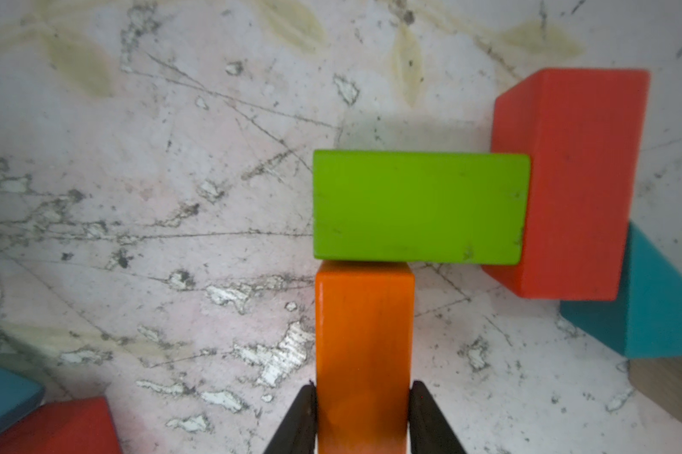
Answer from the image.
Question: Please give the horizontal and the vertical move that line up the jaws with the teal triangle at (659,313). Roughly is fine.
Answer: 3 in right, then 1 in up

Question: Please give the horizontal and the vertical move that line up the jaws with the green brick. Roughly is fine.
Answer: 1 in right, then 2 in up

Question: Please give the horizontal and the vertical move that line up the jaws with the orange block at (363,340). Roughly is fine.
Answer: 0 in right, then 1 in up

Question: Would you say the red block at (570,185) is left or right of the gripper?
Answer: right

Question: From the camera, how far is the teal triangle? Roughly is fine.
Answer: 3 in

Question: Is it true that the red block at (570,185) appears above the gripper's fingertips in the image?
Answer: yes

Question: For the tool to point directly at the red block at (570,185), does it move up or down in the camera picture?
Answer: up

